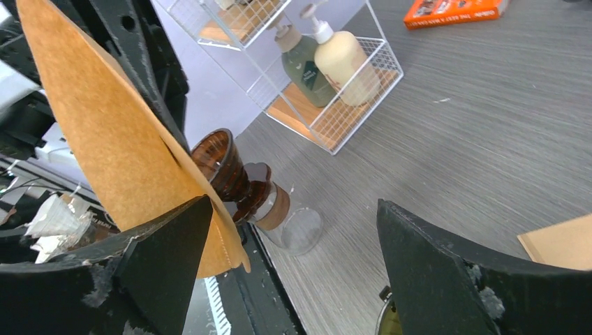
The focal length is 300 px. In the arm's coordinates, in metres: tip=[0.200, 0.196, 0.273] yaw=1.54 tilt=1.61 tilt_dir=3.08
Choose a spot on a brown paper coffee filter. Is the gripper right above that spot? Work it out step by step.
Brown paper coffee filter: pixel (144, 179)
Spot straight below the gripper: (444, 325)
Offset right in the picture ≈ -0.047 m
Offset up in the picture ≈ 0.002 m
Picture right, in the arm's axes = (cos(yaw), sin(yaw)) = (cos(1.54), sin(1.54)) = (0.031, 1.000)
Picture up, in the arm's axes = (-sin(yaw), cos(yaw)) = (-1.000, 0.031)
Move = offset right × picture right + offset up × picture up = -0.047 × (0.031, 1.000) + 0.002 × (-1.000, 0.031) = (-0.003, -0.047) m
Goal = tip + move = (0.200, 0.196) + (-0.003, -0.047) = (0.197, 0.149) m
Length of the move = √((-0.003)² + (-0.047)²) = 0.047 m
Lined up (within 0.02 m)? 0.047 ≥ 0.02, so no
